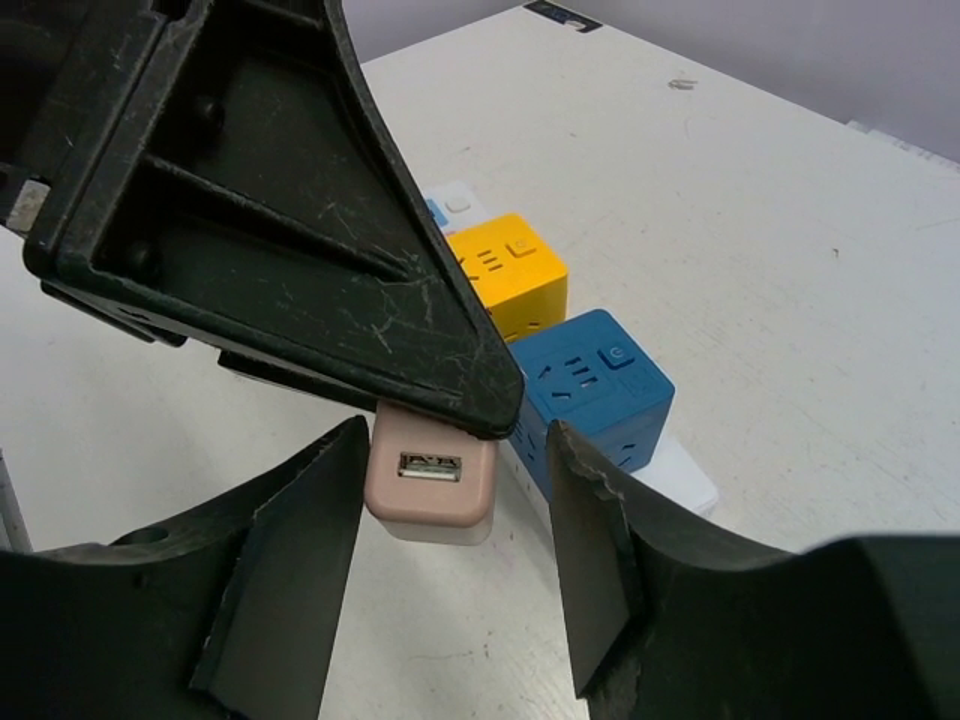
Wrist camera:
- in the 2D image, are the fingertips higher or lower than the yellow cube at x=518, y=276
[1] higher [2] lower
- 2
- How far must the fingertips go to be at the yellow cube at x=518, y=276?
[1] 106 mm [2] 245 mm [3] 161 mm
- 3
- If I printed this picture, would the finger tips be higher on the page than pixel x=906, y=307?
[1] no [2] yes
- 1
